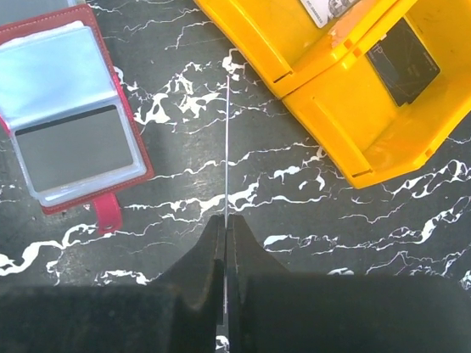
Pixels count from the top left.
- Before I do anything, I need to know how wide the red stitched card holder is.
- Best guess: 9.9 cm.
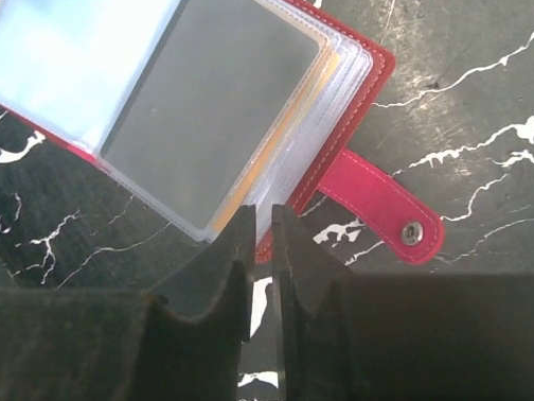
- Before I do anything, I need to know how wide the grey card is.
- Best guess: 5.3 cm.
